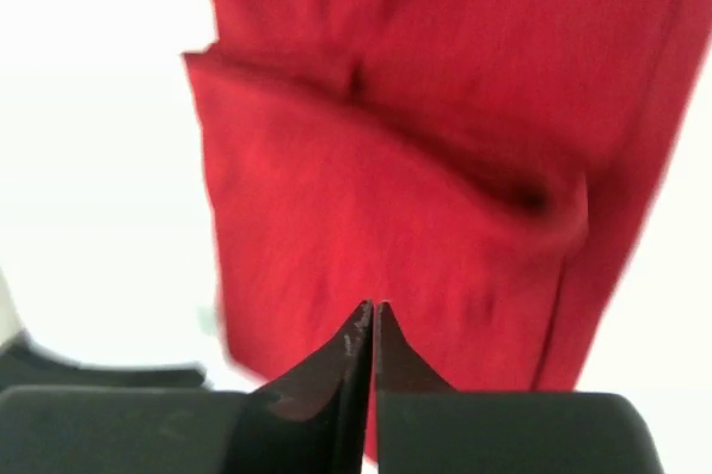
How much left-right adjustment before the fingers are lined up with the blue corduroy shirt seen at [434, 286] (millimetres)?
This image doesn't seem to have a blue corduroy shirt in it.
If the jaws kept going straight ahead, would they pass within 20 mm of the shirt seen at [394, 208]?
No
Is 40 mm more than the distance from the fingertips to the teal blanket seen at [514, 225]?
I can't see the teal blanket here.
